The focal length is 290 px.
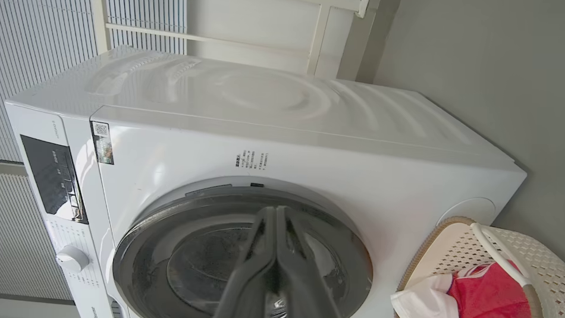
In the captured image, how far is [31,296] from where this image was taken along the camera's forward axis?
1.868m

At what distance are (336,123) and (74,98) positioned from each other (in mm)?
428

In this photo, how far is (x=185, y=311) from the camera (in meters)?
0.594

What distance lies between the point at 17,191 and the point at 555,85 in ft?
6.942

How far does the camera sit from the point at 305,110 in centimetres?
54.7

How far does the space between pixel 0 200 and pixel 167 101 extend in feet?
5.592

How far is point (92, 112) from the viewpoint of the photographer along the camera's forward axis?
1.332 ft

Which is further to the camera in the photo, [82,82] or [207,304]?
[207,304]

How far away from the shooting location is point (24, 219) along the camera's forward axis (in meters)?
1.528

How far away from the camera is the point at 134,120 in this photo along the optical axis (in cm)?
40.5

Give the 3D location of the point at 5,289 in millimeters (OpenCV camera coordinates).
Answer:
(-1929, 909, 1801)

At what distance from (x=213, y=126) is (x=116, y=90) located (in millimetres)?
206

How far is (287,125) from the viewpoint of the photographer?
0.478 m

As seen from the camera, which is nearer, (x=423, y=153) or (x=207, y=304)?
(x=423, y=153)

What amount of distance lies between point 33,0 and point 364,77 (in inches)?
52.36

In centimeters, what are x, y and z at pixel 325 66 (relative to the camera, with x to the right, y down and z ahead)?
(18.5, -40.6, 131.3)

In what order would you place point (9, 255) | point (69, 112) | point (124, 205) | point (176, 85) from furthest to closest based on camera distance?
1. point (9, 255)
2. point (176, 85)
3. point (124, 205)
4. point (69, 112)

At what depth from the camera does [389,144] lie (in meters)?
0.474

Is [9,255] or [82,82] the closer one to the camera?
[82,82]

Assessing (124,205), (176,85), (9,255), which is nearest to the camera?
(124,205)

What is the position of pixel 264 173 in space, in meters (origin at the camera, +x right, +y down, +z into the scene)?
(-0.029, 0.023, 0.451)

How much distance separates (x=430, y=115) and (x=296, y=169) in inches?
14.24

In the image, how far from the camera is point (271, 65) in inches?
50.74
